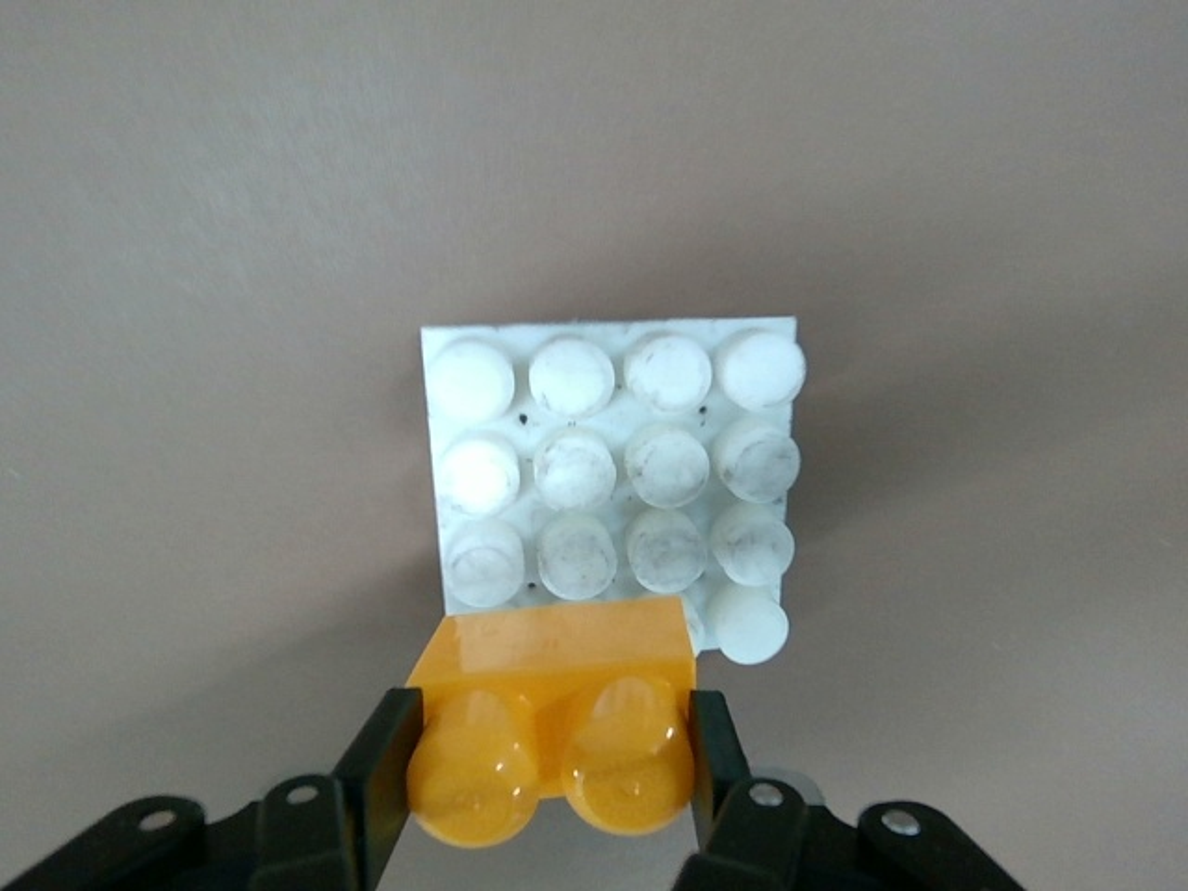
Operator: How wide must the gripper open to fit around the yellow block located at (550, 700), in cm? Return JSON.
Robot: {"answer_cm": 5.2}
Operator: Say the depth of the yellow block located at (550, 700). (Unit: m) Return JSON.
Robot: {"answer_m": 0.148}
